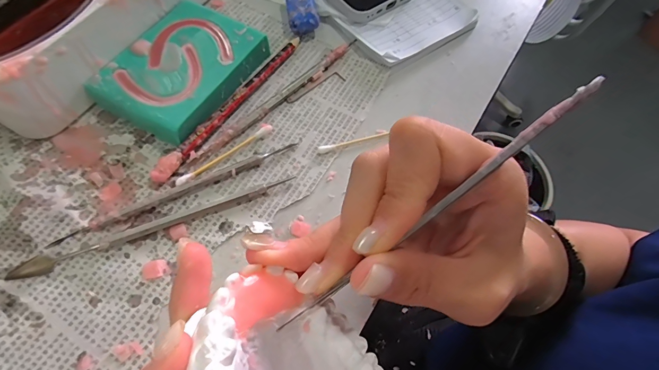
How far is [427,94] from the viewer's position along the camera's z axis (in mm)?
272

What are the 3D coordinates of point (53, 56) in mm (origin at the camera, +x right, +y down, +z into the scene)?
(-166, -77, 209)

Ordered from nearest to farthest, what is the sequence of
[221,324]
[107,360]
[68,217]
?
[221,324]
[107,360]
[68,217]

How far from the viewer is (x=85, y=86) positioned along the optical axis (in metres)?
0.233

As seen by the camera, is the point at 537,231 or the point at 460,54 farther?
the point at 460,54

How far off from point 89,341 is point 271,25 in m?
0.258

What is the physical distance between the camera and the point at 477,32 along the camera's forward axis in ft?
1.017

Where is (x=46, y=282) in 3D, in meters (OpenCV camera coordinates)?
(-0.158, 0.054, 0.194)

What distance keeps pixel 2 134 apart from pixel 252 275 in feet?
0.749

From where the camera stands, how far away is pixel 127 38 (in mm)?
246

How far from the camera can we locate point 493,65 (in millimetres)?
296

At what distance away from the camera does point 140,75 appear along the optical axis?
23.7cm

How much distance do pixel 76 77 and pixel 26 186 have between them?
76 millimetres

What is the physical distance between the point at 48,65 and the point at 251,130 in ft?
0.407

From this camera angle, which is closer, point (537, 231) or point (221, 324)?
point (221, 324)

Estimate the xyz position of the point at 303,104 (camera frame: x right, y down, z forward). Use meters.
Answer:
(-0.019, -0.061, 0.260)

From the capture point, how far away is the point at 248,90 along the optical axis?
25.5cm

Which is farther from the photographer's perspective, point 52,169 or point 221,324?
point 52,169

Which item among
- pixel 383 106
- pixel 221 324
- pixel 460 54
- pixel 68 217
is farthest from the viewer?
pixel 460 54

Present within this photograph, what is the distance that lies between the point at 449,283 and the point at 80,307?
0.193 m

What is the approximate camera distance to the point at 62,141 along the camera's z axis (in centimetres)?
23.3

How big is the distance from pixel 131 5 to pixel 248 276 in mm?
224

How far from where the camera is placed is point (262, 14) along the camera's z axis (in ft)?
0.986
